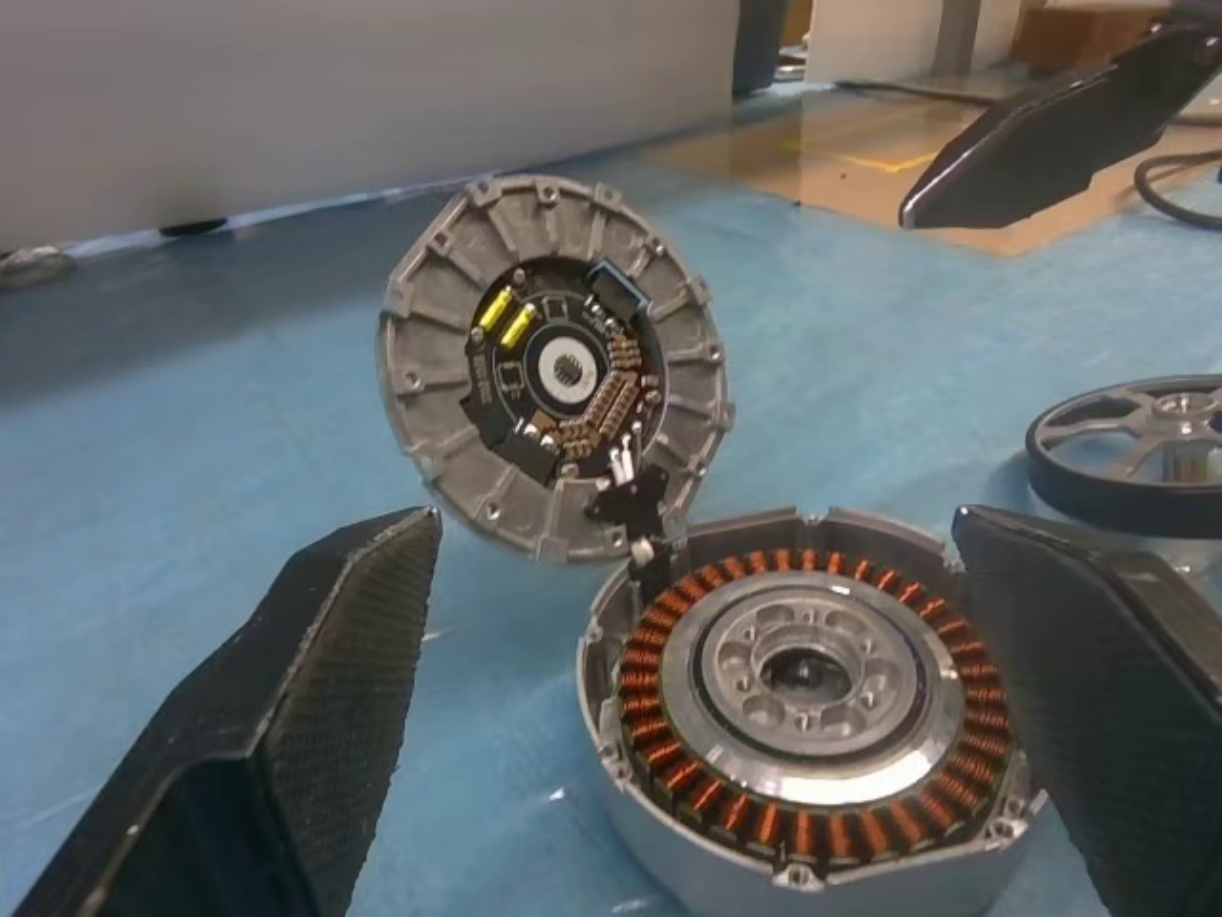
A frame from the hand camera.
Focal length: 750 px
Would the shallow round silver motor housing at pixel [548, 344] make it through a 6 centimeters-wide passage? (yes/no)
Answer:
No.
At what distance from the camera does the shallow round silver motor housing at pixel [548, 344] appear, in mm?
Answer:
Roughly 163 millimeters.
